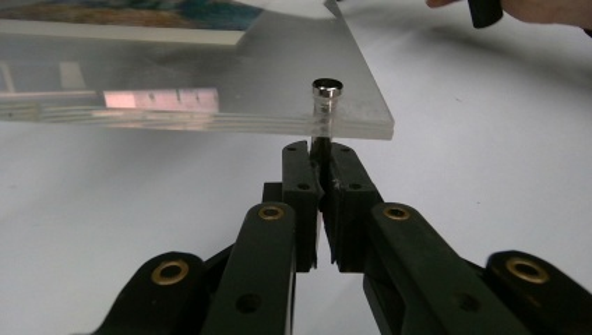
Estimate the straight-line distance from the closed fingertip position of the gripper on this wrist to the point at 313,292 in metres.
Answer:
0.071

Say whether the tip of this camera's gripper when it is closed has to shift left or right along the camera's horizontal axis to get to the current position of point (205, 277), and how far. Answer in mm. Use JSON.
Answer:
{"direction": "left", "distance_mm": 28}

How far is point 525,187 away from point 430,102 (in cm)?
9.0

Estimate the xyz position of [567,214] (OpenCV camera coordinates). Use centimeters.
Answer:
(16.8, 2.9, 18.6)

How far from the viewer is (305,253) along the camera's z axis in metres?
0.085

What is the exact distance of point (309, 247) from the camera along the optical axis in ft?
0.277

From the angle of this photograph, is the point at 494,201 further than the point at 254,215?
Yes

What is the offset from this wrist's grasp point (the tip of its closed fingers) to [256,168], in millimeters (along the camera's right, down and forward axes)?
(-35, -2, 82)

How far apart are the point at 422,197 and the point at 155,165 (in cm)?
16.8

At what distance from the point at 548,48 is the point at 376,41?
7.01 inches

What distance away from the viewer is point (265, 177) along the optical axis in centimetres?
18.9

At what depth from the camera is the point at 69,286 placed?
146mm

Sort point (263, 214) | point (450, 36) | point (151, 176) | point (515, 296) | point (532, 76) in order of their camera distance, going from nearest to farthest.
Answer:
point (515, 296) → point (263, 214) → point (151, 176) → point (532, 76) → point (450, 36)

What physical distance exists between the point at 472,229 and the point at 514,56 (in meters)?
0.214

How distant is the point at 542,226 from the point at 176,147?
23.3 centimetres

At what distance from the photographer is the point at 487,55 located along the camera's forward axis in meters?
0.290

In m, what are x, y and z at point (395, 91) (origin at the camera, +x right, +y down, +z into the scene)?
(0.081, -0.063, 0.248)

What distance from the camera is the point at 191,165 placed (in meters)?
0.193

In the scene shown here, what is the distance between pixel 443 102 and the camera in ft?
0.795

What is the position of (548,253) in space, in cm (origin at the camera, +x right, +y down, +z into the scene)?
(14.2, 4.8, 17.0)

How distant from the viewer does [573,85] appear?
0.268 m

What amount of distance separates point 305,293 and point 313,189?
0.288 ft

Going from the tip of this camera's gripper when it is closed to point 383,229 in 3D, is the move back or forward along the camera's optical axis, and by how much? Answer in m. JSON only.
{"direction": "back", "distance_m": 0.042}

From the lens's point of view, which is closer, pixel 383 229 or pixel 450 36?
pixel 383 229

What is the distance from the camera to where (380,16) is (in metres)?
0.322

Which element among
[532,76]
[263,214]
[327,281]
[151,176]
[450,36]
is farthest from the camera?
[450,36]
